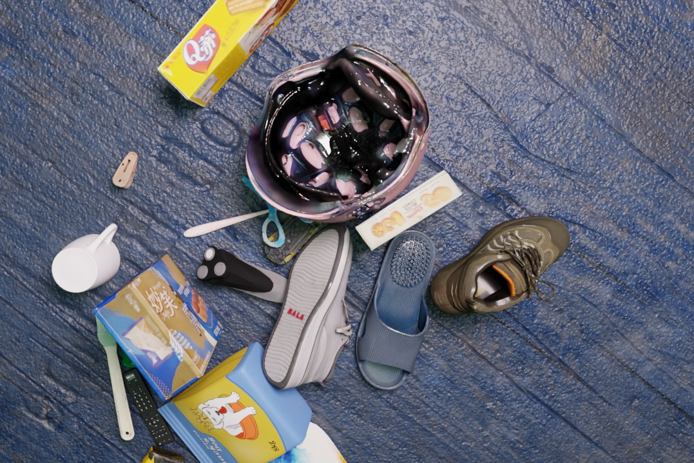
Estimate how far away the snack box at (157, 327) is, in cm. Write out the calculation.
Opposite edges: (130, 281), (203, 374)
True size across the line of sight ≈ 17.2 cm
Size in pixels = √((203 - 130)² + (374 - 281)²) = 118 px
Focal length ≈ 590 px
Distance = focal length × true size / size in pixels = 590 × 17.2 / 118 = 86.0 cm
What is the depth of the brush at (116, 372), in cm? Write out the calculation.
Opposite edges: (98, 319), (127, 440)
True size across the line of sight ≈ 20.3 cm
Size in pixels = √((127 - 98)² + (440 - 319)²) = 124 px
Distance = focal length × true size / size in pixels = 590 × 20.3 / 124 = 96.6 cm
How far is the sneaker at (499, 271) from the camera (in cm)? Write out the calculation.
Opposite edges: (434, 276), (565, 250)
True size across the line of sight ≈ 19.3 cm
Size in pixels = √((565 - 434)² + (276 - 250)²) = 134 px
Distance = focal length × true size / size in pixels = 590 × 19.3 / 134 = 85.0 cm
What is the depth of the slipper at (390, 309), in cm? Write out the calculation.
Opposite edges: (424, 233), (373, 386)
True size across the line of sight ≈ 24.9 cm
Size in pixels = √((424 - 373)² + (386 - 233)²) = 161 px
Distance = focal length × true size / size in pixels = 590 × 24.9 / 161 = 91.2 cm
